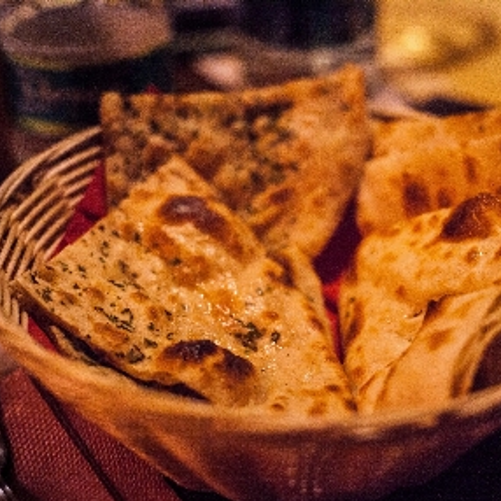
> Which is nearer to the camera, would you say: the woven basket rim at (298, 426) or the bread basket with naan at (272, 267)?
The woven basket rim
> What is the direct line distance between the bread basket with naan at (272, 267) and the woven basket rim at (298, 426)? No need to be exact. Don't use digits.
Sixteen centimetres
